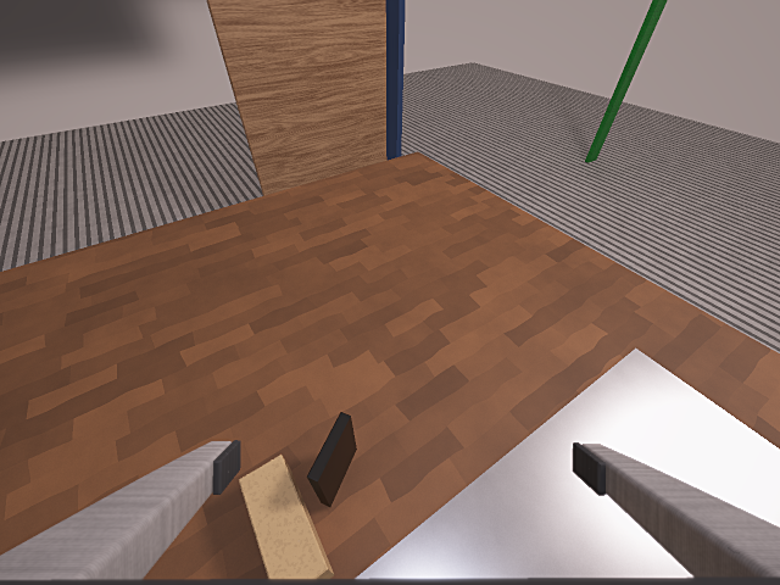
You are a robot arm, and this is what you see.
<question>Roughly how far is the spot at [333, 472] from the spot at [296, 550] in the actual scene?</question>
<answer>approximately 4.1 centimetres</answer>
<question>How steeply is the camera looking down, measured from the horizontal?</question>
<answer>approximately 45 deg</answer>
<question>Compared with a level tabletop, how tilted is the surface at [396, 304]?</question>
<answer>approximately 0 deg</answer>
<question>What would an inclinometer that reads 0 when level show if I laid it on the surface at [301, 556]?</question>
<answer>approximately 0 deg</answer>
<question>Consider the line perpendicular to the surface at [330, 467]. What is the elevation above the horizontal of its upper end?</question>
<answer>approximately 1 deg</answer>
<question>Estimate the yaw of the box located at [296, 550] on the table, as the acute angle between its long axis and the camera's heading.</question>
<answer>approximately 33 deg</answer>
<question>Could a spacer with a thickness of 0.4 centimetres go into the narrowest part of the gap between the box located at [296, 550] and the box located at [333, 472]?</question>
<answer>yes</answer>
